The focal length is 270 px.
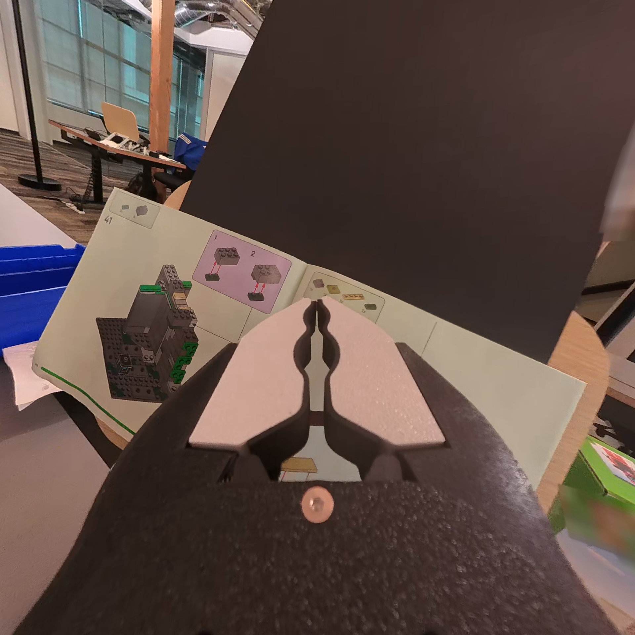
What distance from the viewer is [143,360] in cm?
20.6

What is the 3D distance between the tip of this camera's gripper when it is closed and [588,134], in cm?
20.4

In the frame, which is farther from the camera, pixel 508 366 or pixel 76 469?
pixel 76 469

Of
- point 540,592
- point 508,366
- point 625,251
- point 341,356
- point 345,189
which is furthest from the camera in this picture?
point 625,251

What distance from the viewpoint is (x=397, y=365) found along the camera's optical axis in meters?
0.086

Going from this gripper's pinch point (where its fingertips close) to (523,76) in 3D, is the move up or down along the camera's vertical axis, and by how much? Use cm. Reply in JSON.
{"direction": "up", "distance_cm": 15.0}

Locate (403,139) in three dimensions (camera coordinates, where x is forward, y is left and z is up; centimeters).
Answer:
(18.5, -5.9, 12.4)

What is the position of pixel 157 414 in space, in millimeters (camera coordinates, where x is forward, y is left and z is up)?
(71, 42, -26)

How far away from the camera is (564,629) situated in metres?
0.037

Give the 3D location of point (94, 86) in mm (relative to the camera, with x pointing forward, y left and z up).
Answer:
(4965, 4152, 4300)

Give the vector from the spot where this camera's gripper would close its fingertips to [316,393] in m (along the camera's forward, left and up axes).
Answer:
(0.029, 0.001, -0.058)

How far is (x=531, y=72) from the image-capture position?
17.5cm

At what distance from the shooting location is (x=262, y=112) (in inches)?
8.05

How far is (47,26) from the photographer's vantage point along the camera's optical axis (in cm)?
427.7

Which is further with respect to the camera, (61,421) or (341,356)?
(61,421)

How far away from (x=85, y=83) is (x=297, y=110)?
24.673ft

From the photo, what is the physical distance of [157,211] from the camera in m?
0.217

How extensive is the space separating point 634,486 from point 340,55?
1.275 feet

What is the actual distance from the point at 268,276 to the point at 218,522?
159 mm

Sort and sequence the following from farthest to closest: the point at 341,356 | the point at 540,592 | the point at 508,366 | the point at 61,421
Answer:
1. the point at 61,421
2. the point at 508,366
3. the point at 341,356
4. the point at 540,592

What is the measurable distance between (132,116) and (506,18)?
10.909 ft

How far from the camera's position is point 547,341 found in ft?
0.552

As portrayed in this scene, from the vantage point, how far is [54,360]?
8.93 inches

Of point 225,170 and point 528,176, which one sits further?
point 225,170

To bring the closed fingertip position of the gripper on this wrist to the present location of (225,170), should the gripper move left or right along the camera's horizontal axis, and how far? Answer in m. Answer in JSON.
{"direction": "left", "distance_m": 0.072}

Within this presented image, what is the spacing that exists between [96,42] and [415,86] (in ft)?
25.325

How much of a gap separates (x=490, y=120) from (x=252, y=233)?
0.179 m
